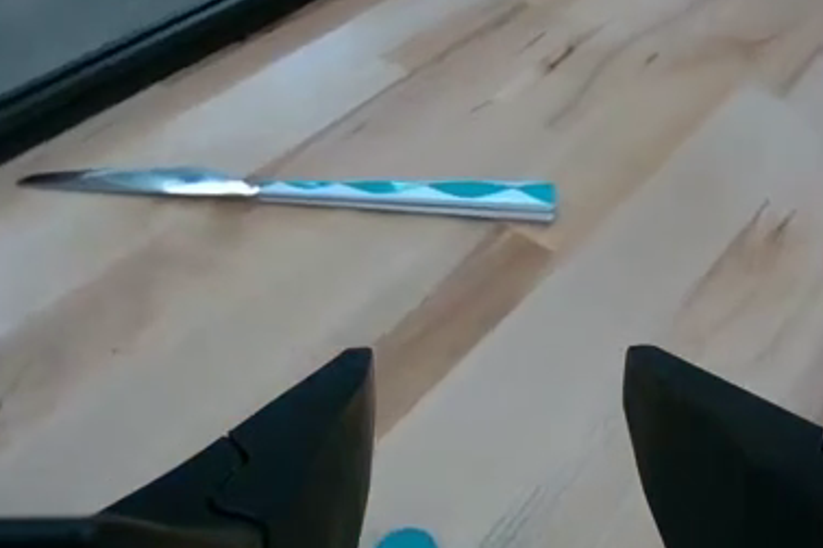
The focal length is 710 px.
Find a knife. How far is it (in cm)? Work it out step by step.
Location: (297, 192)
Opposite edges: (18, 182), (558, 202)
Apparent size = √((558 - 18)² + (202 - 182)²) = 540 px
Physical size ≈ 23.6 cm
Distance from the camera = focal length · physical size / apparent size = 710 · 23.6 / 540 = 31.0 cm
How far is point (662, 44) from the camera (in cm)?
36.5
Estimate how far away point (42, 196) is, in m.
0.304
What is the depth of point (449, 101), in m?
0.339
